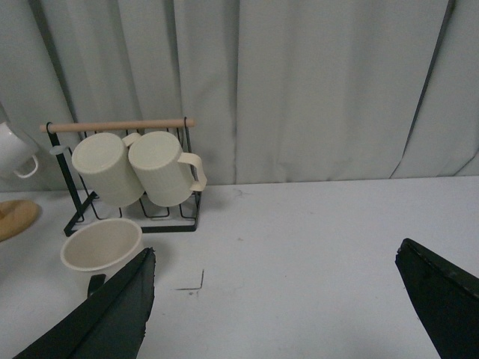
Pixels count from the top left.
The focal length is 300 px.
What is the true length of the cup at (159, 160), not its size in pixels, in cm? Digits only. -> 12
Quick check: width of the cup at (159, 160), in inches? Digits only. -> 3
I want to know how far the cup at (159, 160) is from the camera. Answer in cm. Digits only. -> 41
